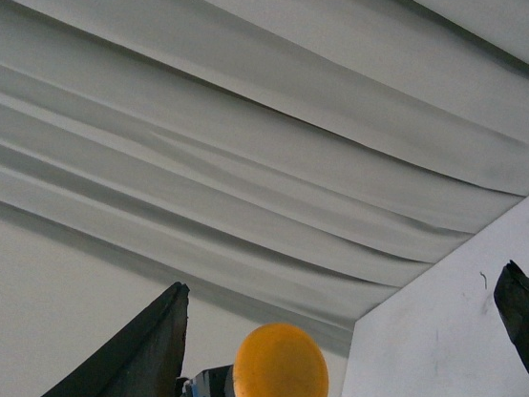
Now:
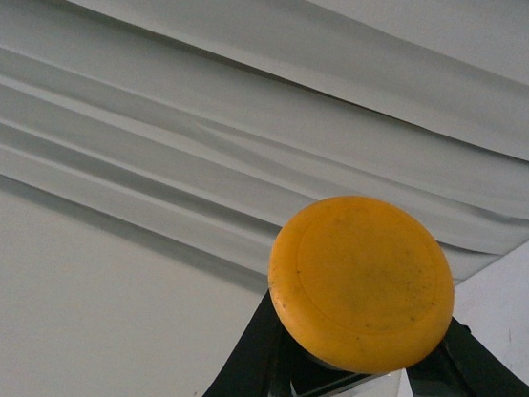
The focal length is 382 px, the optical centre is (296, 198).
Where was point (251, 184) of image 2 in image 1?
[203, 192]
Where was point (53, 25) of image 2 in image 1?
[9, 28]
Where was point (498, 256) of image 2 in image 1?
[431, 264]
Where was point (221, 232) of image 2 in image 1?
[171, 239]
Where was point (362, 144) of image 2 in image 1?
[306, 156]
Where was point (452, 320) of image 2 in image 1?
on the gripper
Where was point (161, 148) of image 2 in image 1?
[114, 154]
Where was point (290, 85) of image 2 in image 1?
[241, 99]
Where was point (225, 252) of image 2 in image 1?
[176, 260]
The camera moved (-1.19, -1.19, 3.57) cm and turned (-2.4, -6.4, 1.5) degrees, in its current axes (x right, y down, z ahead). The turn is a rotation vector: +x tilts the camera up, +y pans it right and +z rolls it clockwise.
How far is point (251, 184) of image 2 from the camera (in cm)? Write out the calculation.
Same point in image 1: (203, 192)
Lens distortion: small
Without the rotation = (203, 192) rotated by (2.4, 6.4, -1.5) degrees = (247, 178)
Parallax in y = 178 − 184 = -6 px, too small to triangulate
Depth by eye ≈ 59.2 cm
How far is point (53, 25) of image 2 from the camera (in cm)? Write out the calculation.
Same point in image 1: (9, 28)
Lens distortion: small
Without the rotation = (9, 28) rotated by (2.4, 6.4, -1.5) degrees = (62, 29)
Parallax in x = 62 − 53 = 9 px, too small to triangulate
Depth by eye ≈ 43.0 cm
